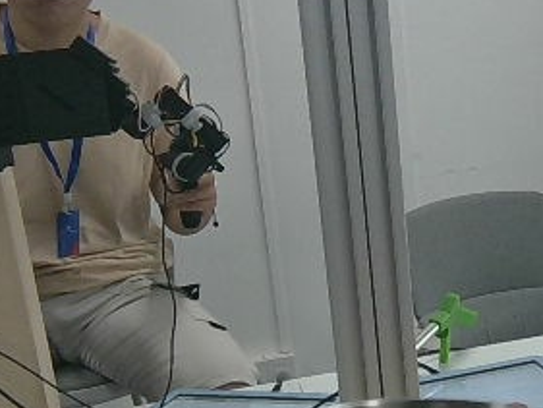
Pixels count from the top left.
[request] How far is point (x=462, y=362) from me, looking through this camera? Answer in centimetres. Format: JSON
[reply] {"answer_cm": 136}
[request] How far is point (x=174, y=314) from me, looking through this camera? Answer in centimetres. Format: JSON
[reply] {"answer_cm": 161}
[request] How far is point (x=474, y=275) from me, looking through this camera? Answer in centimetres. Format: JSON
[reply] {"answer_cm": 215}
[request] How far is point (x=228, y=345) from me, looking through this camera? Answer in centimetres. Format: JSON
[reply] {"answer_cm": 155}
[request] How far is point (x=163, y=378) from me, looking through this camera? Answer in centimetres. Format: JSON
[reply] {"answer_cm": 154}
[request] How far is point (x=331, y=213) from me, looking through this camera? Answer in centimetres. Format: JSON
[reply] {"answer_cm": 67}
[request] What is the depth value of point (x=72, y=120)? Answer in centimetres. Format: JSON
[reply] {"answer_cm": 125}
